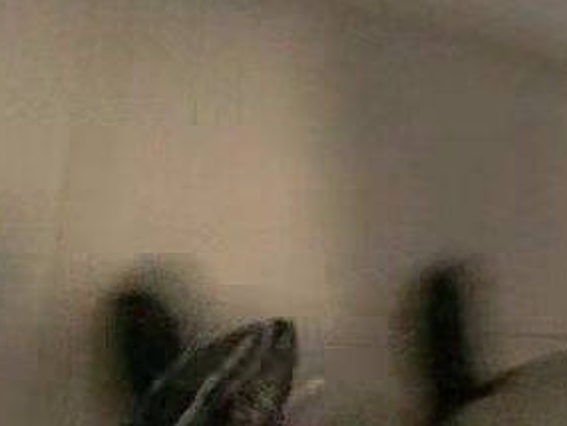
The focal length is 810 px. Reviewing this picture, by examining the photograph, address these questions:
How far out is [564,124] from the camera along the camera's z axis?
0.79 m

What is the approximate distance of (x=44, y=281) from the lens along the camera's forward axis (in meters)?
0.60

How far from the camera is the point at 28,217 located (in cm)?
59.9

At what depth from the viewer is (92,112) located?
2.022ft

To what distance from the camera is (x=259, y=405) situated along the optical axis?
4.12 inches

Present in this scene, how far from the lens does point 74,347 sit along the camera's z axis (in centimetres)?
59.4

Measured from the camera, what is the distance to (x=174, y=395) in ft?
0.30
